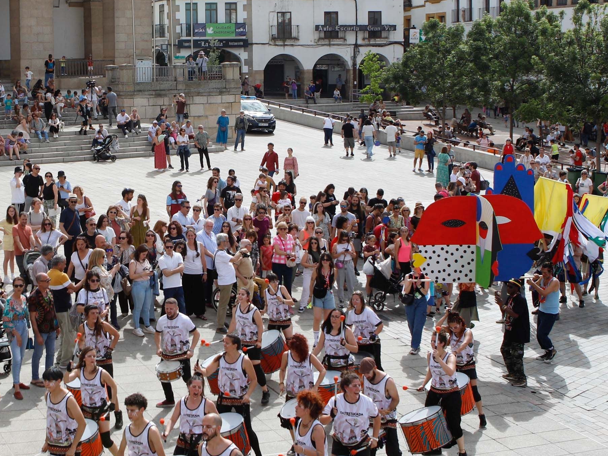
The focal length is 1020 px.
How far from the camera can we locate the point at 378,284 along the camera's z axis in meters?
17.1

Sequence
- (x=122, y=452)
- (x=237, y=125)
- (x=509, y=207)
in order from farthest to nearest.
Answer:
(x=237, y=125), (x=509, y=207), (x=122, y=452)

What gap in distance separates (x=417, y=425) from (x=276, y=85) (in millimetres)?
54715

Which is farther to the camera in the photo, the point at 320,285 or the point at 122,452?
the point at 320,285

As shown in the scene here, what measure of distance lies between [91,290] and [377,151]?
1035 inches

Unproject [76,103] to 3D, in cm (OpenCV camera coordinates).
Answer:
(-839, -457, 3684)

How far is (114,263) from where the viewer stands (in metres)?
15.7

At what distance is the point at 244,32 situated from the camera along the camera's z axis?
61.3 meters

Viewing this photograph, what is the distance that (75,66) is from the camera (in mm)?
43158

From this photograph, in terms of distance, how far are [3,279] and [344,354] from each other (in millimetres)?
7674

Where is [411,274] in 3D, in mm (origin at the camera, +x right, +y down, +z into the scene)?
(1665, 712, 16761)

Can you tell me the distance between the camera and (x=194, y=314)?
16.4 m

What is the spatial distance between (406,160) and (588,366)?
21091mm

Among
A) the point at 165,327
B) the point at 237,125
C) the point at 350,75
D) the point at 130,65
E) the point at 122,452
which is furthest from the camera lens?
the point at 350,75

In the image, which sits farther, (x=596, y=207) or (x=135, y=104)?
(x=135, y=104)

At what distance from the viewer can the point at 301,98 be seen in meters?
61.6

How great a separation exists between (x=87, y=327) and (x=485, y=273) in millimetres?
6640

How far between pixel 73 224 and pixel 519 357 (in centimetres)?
823

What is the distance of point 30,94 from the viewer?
122 feet

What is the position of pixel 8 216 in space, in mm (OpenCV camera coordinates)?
(-5062, -168, 17114)

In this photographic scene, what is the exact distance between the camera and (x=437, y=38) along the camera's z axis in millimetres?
50344

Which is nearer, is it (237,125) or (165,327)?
(165,327)

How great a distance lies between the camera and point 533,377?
590 inches
